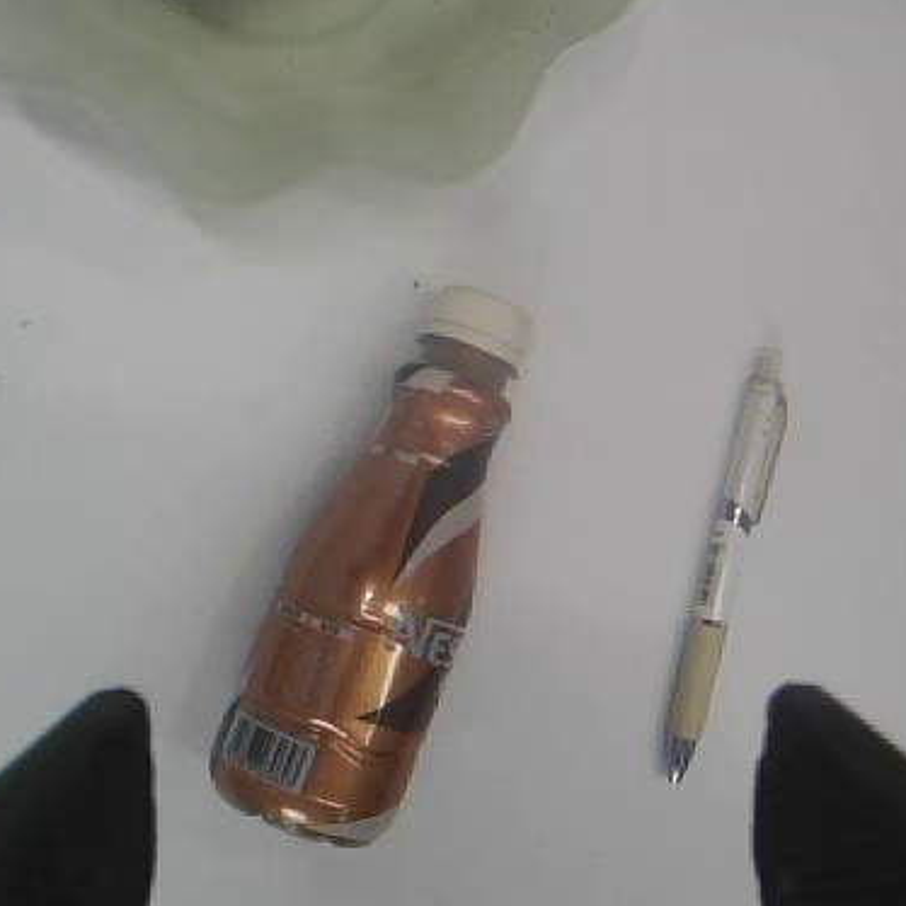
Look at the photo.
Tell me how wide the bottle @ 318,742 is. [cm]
~5.0 centimetres
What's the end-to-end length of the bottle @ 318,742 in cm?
~16.3 centimetres
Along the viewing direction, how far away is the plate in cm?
~38.7 centimetres
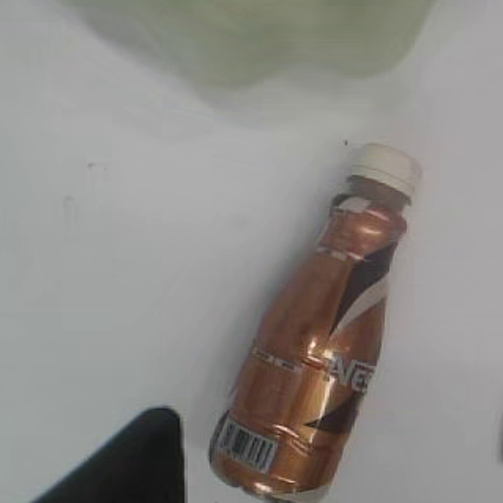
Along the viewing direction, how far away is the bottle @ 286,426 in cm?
~32.9 centimetres
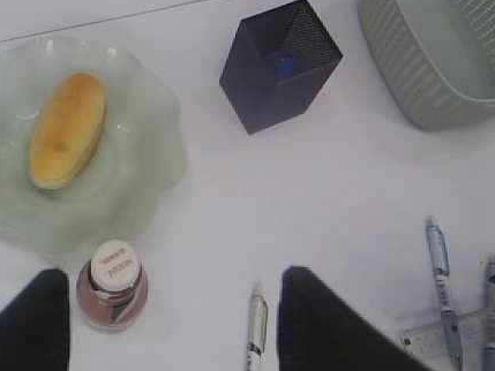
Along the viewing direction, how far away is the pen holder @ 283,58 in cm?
~58.2 centimetres
